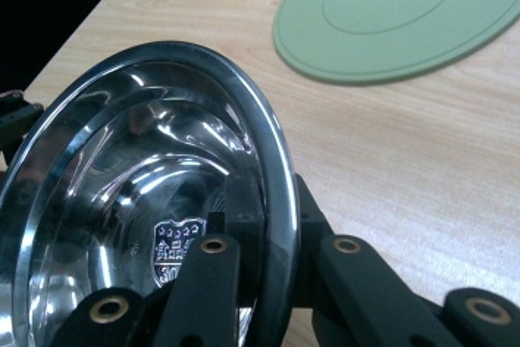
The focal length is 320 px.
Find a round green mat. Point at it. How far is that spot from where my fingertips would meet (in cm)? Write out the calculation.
Where the fingertips would meet: pixel (258, 194), depth ≈ 11.2 cm
Round green mat: pixel (392, 37), depth ≈ 19.6 cm
Forward = object depth − fingertip depth = 19.6 − 11.2 = 8.4 cm
Right of the fingertips ≈ 9.0 cm
Down from the fingertips ≈ -9.2 cm
Straight-line distance = √(forward² + right² + down²) = √(8.4² + 9.0² + (-9.2)²) = 15.4 cm
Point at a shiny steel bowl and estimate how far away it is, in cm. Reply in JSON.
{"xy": [143, 183], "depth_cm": 17.4}
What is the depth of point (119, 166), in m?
0.176
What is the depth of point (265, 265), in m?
0.075
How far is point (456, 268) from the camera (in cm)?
13.0
